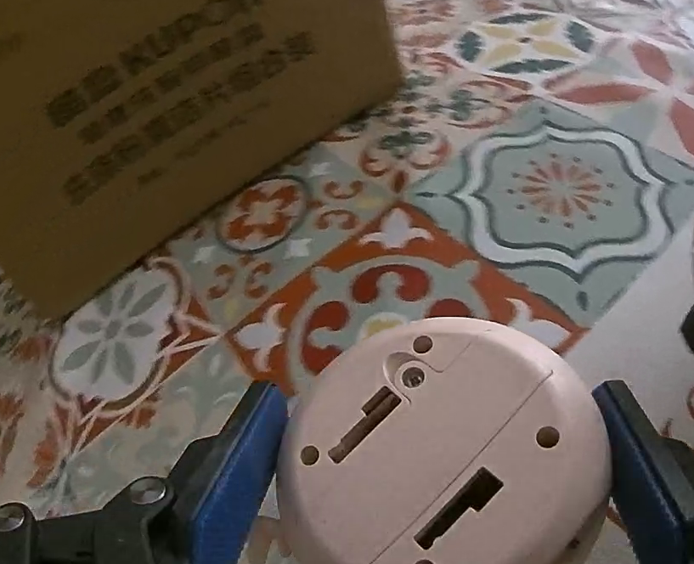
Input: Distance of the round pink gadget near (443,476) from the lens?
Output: 9.1 centimetres
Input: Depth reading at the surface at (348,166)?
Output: 24.6 centimetres
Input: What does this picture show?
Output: Two blue-padded gripper fingers are holding a rounded pale pink plastic object with slots and holes, over a colourful tile-patterned surface with a brown cardboard box nearby.
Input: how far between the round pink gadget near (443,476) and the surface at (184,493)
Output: 4.7 centimetres
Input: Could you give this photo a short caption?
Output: A gripper holds a round, pale pink device above a patterned surface.
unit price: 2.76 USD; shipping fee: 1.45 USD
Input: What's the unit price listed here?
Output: The unit price is 2.76 USD.
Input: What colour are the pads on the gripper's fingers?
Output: Dark blue
